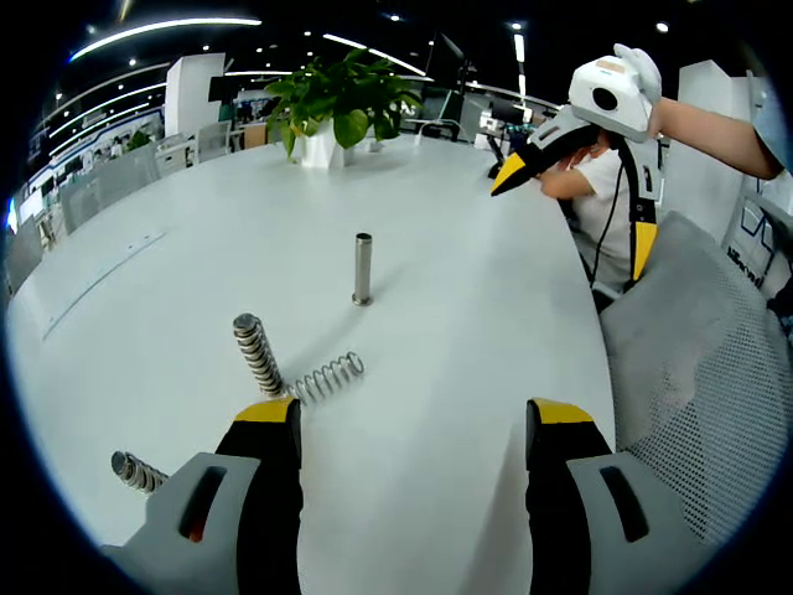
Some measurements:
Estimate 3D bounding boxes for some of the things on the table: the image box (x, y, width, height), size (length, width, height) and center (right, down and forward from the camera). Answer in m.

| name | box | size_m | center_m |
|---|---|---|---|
| metal spring | [233, 314, 51, 84] | [0.012, 0.012, 0.057] | [-0.072, 0.035, 0.124] |

